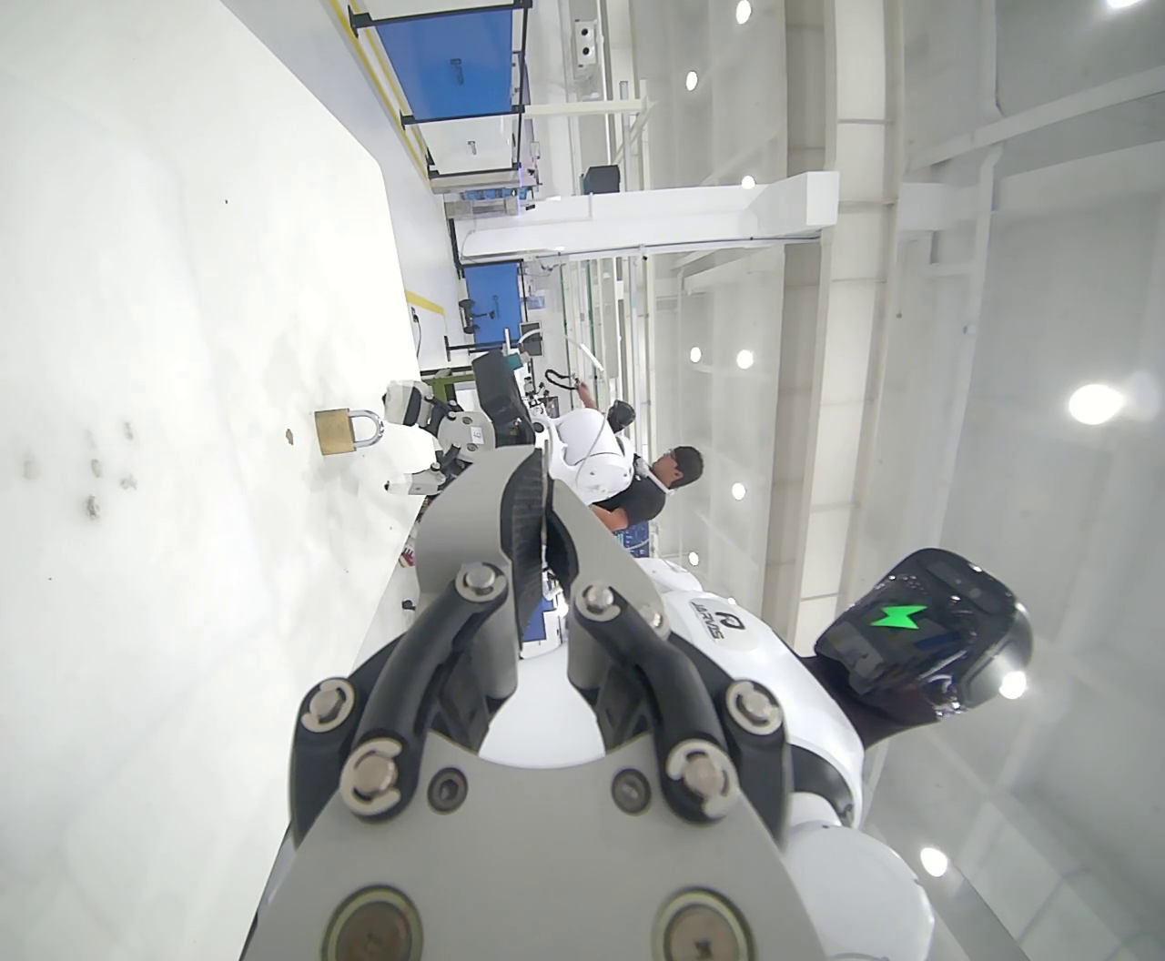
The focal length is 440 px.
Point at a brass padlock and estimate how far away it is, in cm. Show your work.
Position in the image: (333, 425)
Endpoints: (347, 408), (352, 452)
Size in the image = sqrt((352 - 347)**2 + (452 - 408)**2) = 44 px
Actual size ~ 4.4 cm
Distance = focal length * actual size / size in the image = 440 * 4.4 / 44 = 44.0 cm
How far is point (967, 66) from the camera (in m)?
2.19
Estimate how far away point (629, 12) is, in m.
4.35
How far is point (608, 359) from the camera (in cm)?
608.7
